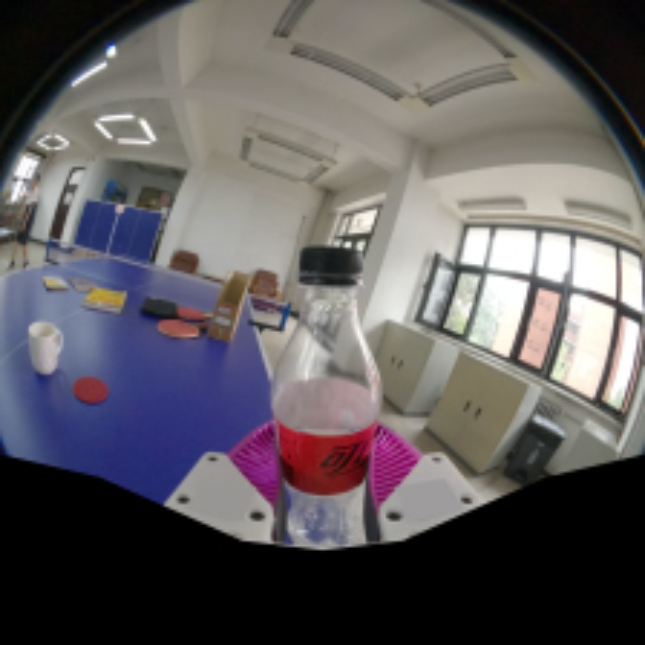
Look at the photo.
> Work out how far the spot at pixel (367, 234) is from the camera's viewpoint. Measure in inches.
187.4 in
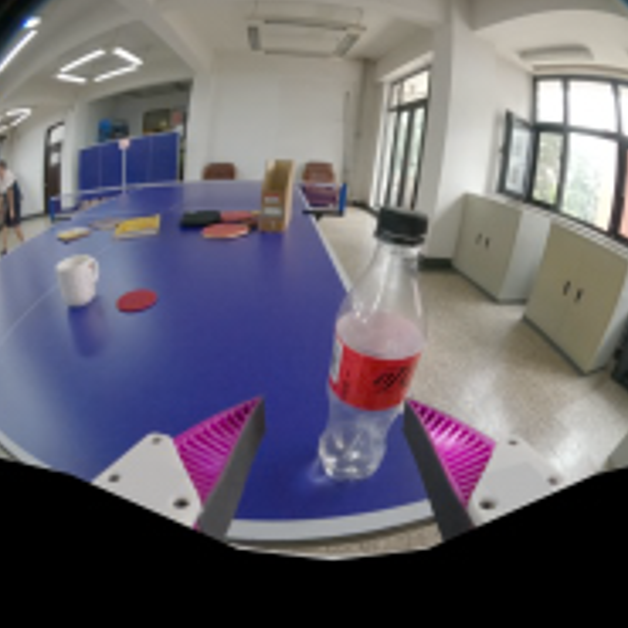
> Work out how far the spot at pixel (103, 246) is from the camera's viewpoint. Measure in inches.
32.1 in
